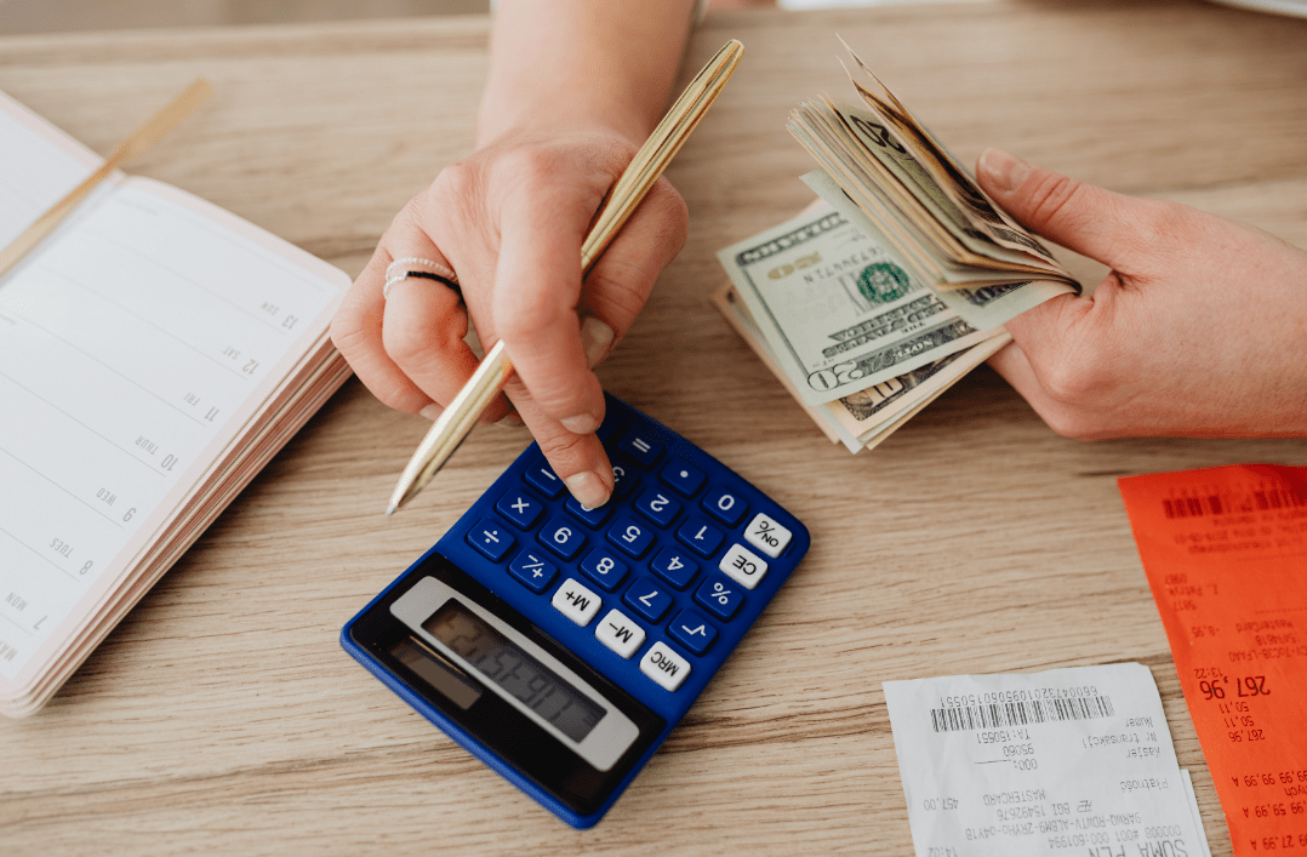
depth from camera for the blue calculator at (x=581, y=611)
Approximately 25.7 cm.
I'm wondering whether the blue calculator at (x=581, y=611) is less wide than 16 cm.
yep
